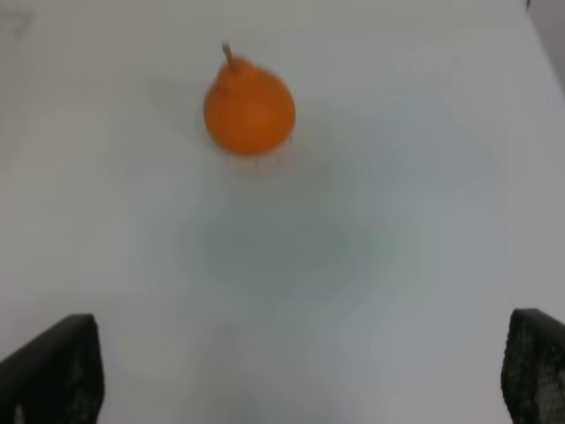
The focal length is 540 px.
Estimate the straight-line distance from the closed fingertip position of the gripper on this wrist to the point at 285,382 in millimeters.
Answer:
251

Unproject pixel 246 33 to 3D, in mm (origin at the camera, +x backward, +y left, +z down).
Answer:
(-612, 43, -203)

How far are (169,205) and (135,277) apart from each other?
73 millimetres

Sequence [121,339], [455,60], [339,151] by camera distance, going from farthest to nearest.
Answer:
[455,60] > [339,151] > [121,339]

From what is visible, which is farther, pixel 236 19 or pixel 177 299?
pixel 236 19

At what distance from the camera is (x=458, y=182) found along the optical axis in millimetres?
475

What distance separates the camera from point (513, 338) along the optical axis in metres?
0.126

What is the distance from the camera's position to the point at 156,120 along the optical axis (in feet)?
1.690

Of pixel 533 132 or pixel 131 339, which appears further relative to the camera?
pixel 533 132

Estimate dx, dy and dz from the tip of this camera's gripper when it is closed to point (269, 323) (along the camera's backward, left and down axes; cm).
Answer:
(-26.3, 1.3, 4.9)

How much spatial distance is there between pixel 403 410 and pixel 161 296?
18.6 centimetres

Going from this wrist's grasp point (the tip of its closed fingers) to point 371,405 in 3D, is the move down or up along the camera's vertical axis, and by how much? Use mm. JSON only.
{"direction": "down", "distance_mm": 95}

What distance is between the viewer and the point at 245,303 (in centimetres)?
39.3

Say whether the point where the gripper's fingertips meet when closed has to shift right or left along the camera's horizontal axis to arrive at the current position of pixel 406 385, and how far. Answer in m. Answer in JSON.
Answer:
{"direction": "right", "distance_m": 0.078}

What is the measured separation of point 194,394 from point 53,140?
0.913 feet

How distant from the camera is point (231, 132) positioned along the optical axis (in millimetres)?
448

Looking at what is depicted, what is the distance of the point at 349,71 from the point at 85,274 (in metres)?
0.336

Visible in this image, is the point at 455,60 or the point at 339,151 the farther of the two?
the point at 455,60

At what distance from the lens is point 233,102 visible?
0.440 metres

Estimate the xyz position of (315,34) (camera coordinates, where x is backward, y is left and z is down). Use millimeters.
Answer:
(-615, -35, -203)

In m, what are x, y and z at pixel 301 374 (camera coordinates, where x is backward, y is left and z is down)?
(-0.361, -0.011, 0.108)

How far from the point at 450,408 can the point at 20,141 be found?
420 mm

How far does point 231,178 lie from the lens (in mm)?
470

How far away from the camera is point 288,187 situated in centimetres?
46.6

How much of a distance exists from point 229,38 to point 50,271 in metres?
0.330

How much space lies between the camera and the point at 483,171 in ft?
1.585

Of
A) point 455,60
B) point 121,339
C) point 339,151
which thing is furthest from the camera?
point 455,60
